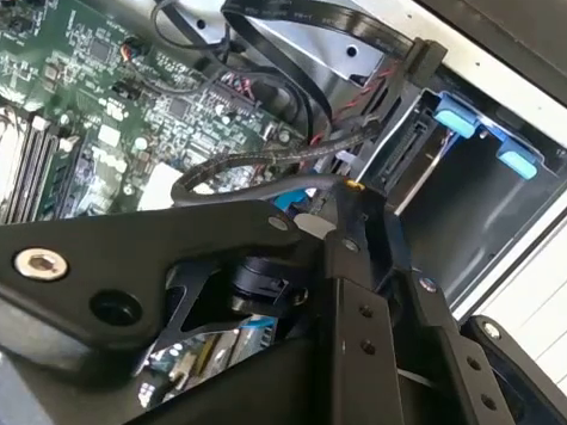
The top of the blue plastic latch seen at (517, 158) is 0.155 meters above the table.
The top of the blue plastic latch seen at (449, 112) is 0.153 meters above the table.
